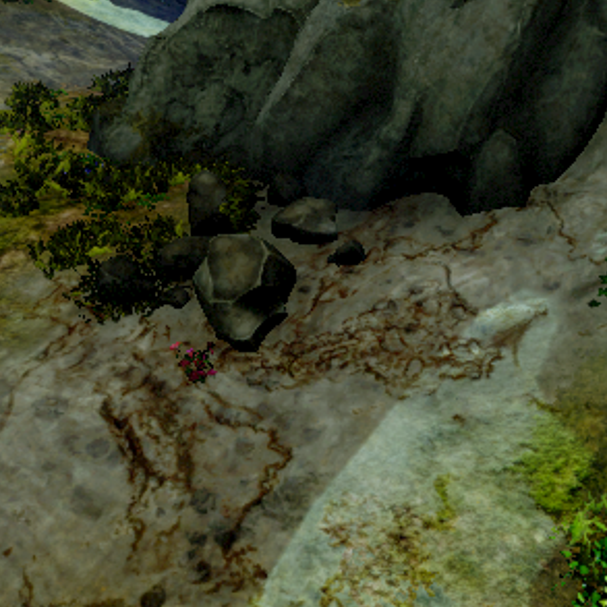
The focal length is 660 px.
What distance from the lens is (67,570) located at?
5.27m

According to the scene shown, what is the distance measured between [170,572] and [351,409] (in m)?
2.12

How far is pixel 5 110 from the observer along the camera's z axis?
1273 cm

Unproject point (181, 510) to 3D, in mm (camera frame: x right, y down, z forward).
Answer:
(-1064, 1737, 5673)

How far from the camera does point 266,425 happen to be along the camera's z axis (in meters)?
6.23

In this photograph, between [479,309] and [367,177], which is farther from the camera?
[367,177]

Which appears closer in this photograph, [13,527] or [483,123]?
[13,527]

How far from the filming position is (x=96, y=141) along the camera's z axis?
1133cm

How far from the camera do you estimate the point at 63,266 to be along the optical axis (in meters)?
8.18

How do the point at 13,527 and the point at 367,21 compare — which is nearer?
the point at 13,527

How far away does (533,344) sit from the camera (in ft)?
21.5

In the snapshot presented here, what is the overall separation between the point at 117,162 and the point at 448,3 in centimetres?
603

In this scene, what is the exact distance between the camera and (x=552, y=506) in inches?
223

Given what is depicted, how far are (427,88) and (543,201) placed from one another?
70.1 inches

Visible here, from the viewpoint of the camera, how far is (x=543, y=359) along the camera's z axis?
6.47 m

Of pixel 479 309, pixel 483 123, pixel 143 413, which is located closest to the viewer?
pixel 143 413

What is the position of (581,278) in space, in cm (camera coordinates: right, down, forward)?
(267, -28, 691)

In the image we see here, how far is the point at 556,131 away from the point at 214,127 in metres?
5.61

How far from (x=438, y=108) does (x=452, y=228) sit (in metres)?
1.36

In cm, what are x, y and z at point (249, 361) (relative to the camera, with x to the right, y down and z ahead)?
(-58, 57, 680)

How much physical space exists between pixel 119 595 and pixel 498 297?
175 inches

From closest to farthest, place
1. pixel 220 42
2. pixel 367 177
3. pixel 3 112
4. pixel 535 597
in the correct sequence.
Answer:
pixel 535 597 → pixel 367 177 → pixel 220 42 → pixel 3 112

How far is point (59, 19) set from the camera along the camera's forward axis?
1903 cm
